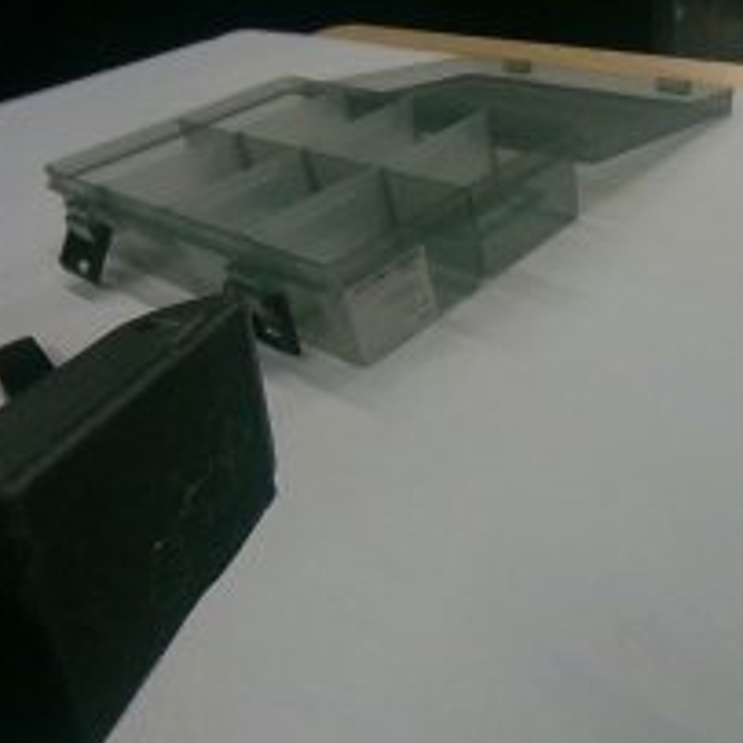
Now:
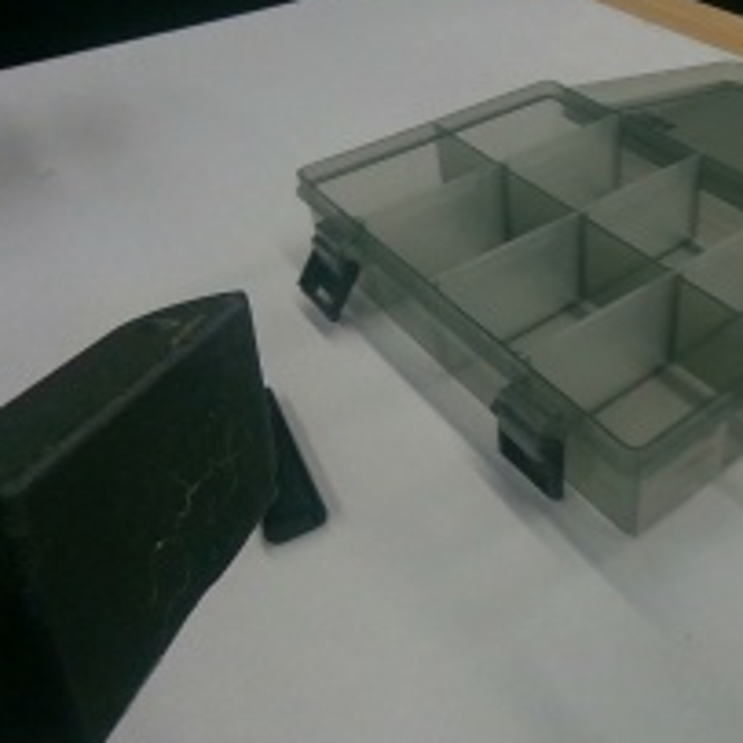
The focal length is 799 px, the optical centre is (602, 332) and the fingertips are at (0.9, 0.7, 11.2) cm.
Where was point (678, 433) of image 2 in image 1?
[368, 254]
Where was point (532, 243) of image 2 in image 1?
[263, 175]
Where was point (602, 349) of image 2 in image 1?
[323, 232]
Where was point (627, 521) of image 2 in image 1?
[354, 351]
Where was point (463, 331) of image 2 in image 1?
[193, 237]
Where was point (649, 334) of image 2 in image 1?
[369, 214]
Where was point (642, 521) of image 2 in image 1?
[365, 348]
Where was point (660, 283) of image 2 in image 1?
[367, 175]
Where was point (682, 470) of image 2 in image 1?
[391, 299]
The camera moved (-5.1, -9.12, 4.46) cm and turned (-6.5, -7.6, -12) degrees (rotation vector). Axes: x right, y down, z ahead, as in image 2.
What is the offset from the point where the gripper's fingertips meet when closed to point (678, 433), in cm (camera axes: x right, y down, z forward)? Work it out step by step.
Match in image 1: (368, 254)
Lens distortion: small
Corrected for the turn = (368, 254) rotated by (6.5, 7.6, 12) degrees = (506, 129)
Shift in y = 129 - 433 = -304 px
Pixels from centre = 129 - 332 = -203 px
Depth = (focal length × move down - pixels from centre × move ahead) / shift = (799 × (-9.12) - (-203) × 4.46) / (-304) = (-7286.88 - (-905.38)) / (-304) = -6381.5 / (-304) = 21.0 cm
Right of the camera = (x - centre x) × depth / focal length = (678 - 602) × 21.0 / 799 = 2.0 cm
Down from the camera = (y - centre y) × depth / focal length = (433 - 332) × 21.0 / 799 = 2.7 cm
From the fingertips = (right, down, depth) - fingertips = (2.0, 2.7, 21.0) - (0.9, 0.7, 11.2) = (1.1, 2.0, 9.8) cm
Between the fingers? no
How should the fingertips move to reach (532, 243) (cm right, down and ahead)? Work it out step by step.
Match in image 1: (263, 175)
Lens distortion: small
Corrected for the turn = (263, 175) rotated by (6.5, 7.6, 12) degrees = (421, 31)
Shift in y = 31 - 243 = -212 px
Pixels from centre = 31 - 332 = -301 px
Depth = (focal length × move down - pixels from centre × move ahead) / shift = (799 × (-9.12) - (-301) × 4.46) / (-212) = (-7286.88 - (-1342.46)) / (-212) = -5944.42 / (-212) = 28.0 cm
Right of the camera = (x - centre x) × depth / focal length = (532 - 602) × 28.0 / 799 = -2.5 cm
Down from the camera = (y - centre y) × depth / focal length = (243 - 332) × 28.0 / 799 = -3.1 cm
From the fingertips = (right, down, depth) - fingertips = (-2.5, -3.1, 28.0) - (0.9, 0.7, 11.2) = (-3.4, -3.8, 16.8) cm
Between the fingers? no
